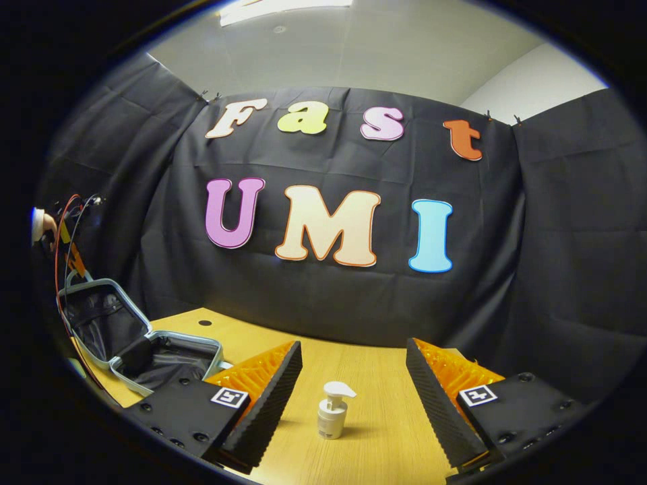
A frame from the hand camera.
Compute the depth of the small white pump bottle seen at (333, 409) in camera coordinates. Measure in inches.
9.4in

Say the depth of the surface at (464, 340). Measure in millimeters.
676mm

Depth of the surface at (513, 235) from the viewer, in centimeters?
68.3cm

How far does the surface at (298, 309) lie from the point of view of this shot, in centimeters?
80.1cm

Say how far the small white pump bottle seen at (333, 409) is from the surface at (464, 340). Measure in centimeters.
74.2cm

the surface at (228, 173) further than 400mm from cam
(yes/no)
yes

